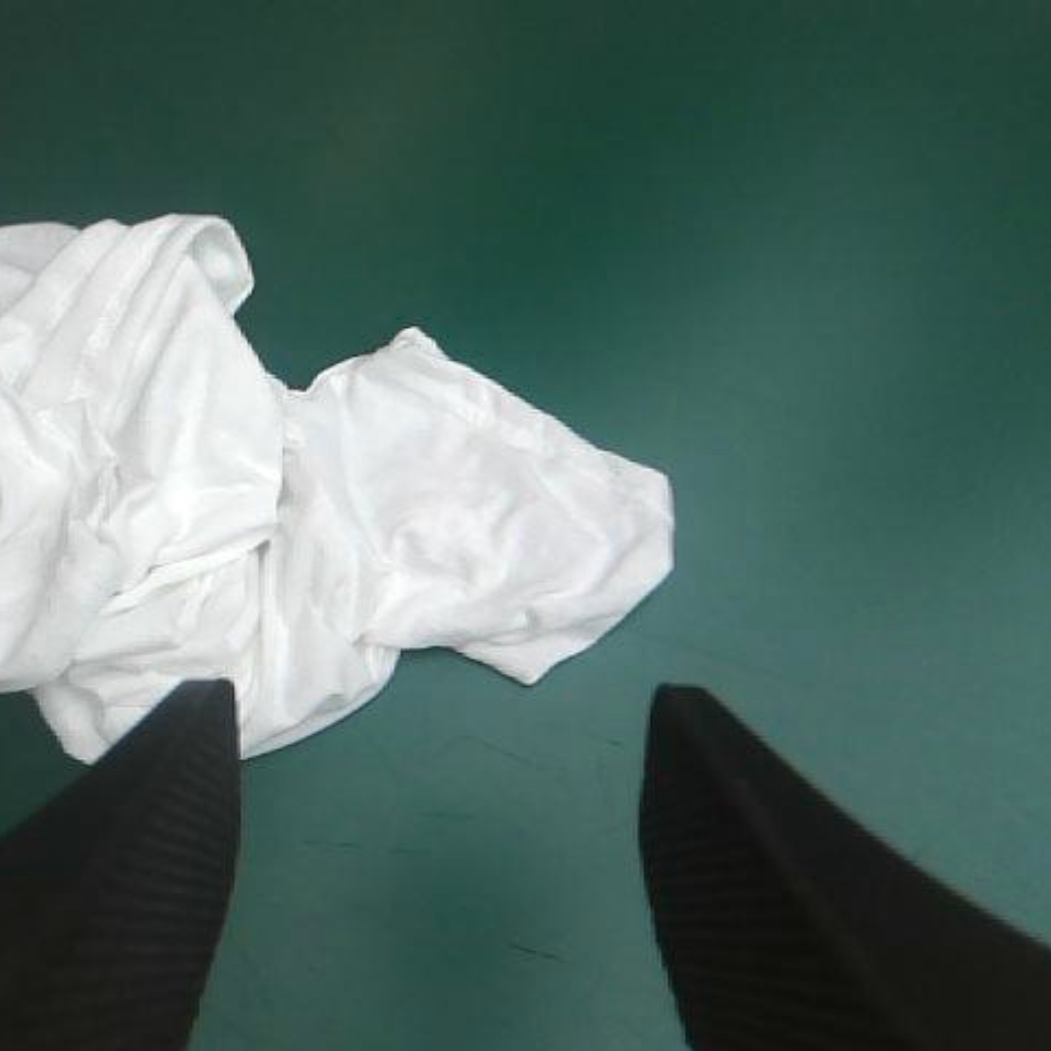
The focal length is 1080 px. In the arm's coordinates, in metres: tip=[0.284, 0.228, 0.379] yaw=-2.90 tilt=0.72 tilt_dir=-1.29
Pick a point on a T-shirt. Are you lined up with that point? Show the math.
T-shirt: pixel (235, 513)
Going straight down, the gripper lands at: (450, 846)
Gap right in the picture ≈ -0.084 m
Gap up in the picture ≈ 0.119 m
Picture right, in the arm's axes = (cos(yaw), sin(yaw)) = (cos(-2.90), sin(-2.90)) = (-0.971, -0.239)
Picture up, in the arm's axes = (-sin(yaw), cos(yaw)) = (0.239, -0.971)
Move = gap right * picture right + gap up * picture up = -0.084 * (-0.971, -0.239) + 0.119 * (0.239, -0.971) = (0.110, -0.095) m
Target = tip + move = (0.284, 0.228) + (0.110, -0.095) = (0.394, 0.133) m
Distance to move = sqrt(0.110^2 + (-0.095)^2) = 0.145 m
Lined up (within 0.02 m)? 0.145 >= 0.02, so no
